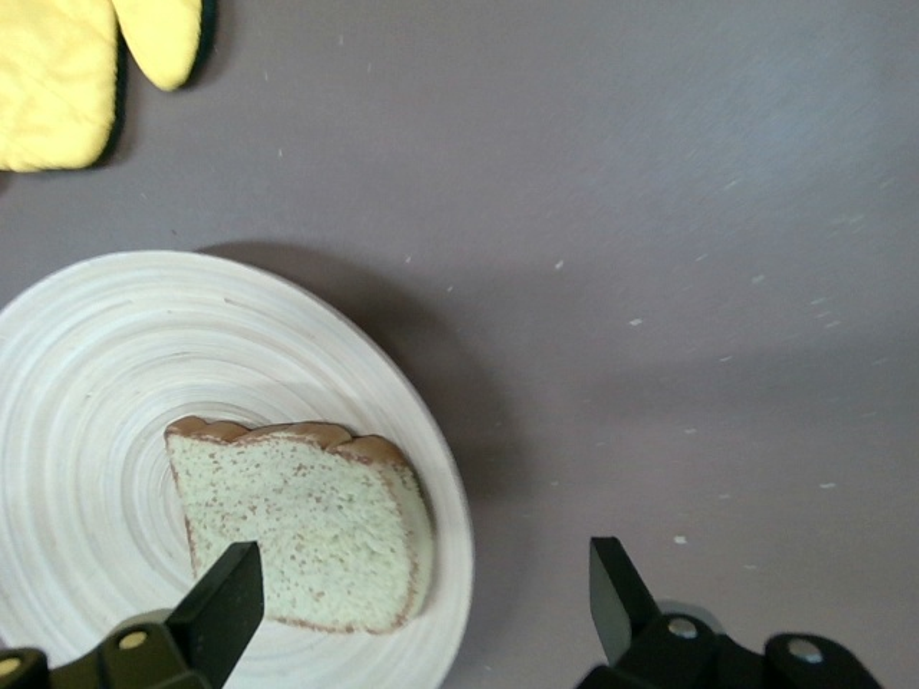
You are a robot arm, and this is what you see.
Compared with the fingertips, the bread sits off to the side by 5.3 cm left.
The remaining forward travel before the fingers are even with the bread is 10.8 cm.
